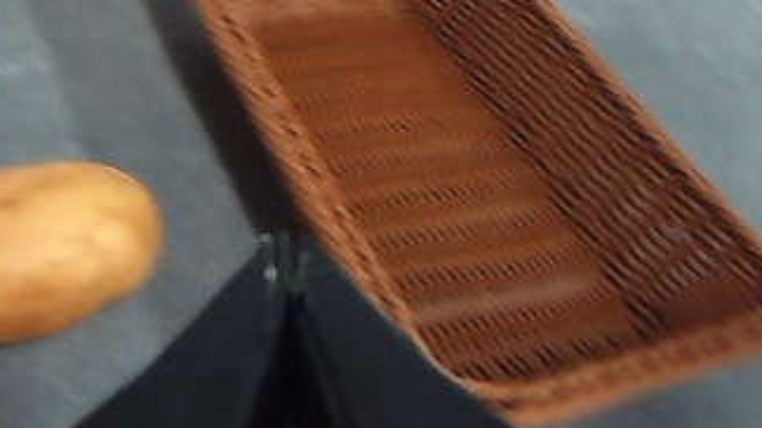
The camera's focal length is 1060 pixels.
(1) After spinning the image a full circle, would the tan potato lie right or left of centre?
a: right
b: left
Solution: b
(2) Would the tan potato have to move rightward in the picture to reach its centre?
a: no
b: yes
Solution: b
